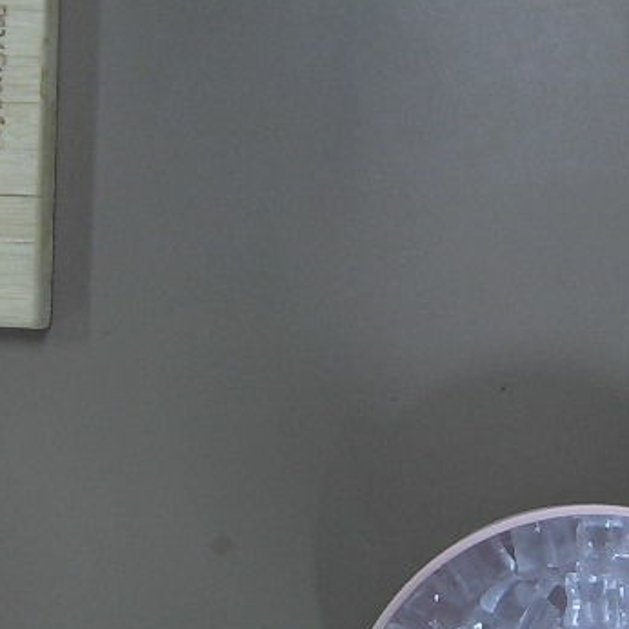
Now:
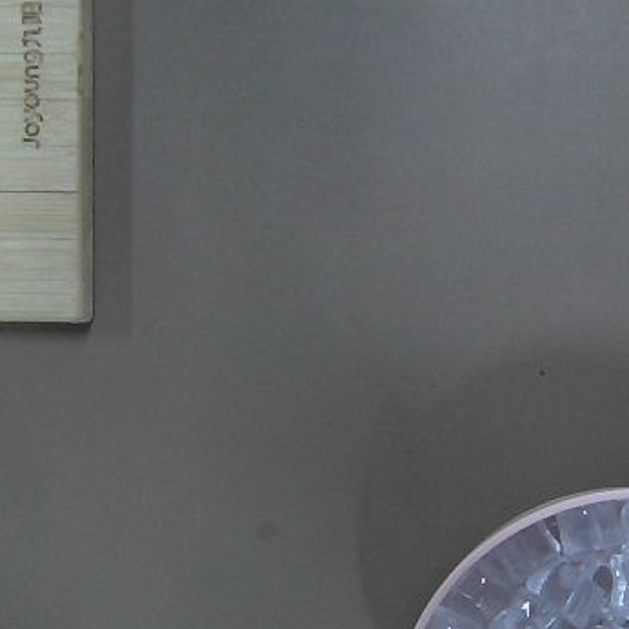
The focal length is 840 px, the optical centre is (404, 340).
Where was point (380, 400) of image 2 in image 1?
[340, 414]
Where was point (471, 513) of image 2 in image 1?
[430, 530]
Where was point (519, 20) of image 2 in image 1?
[486, 37]
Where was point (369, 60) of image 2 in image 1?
[336, 72]
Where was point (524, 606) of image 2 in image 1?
[477, 624]
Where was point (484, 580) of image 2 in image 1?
[437, 597]
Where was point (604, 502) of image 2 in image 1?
[559, 519]
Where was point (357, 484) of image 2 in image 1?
[314, 498]
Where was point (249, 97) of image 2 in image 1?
[215, 105]
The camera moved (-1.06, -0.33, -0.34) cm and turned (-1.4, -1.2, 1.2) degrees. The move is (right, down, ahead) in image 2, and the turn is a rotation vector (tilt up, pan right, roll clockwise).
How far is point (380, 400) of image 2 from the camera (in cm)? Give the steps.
In image 1: (340, 414)
Lens distortion: small
Corrected for the turn = (340, 414) rotated by (1.4, 1.2, -1.2) degrees = (359, 394)
Parallax in x = 359 - 380 = -21 px
Pixels from centre = 359 - 404 = -45 px
Depth = (focal length × move right - pixels from centre × move ahead) / parallax = (840 × (-1.06) - (-45) × (-0.34)) / (-21) = (-890.4 - 15.3) / (-21) = -905.7 / (-21) = 43.1 cm
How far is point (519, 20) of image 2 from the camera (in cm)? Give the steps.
In image 1: (486, 37)
Lens distortion: small
Corrected for the turn = (486, 37) rotated by (1.4, 1.2, -1.2) degrees = (498, 11)
Parallax in x = 498 - 519 = -21 px
Pixels from centre = 498 - 404 = 94 px
Depth = (focal length × move right - pixels from centre × move ahead) / parallax = (840 × (-1.06) - 94 × (-0.34)) / (-21) = (-890.4 - (-31.96)) / (-21) = -858.44 / (-21) = 40.9 cm
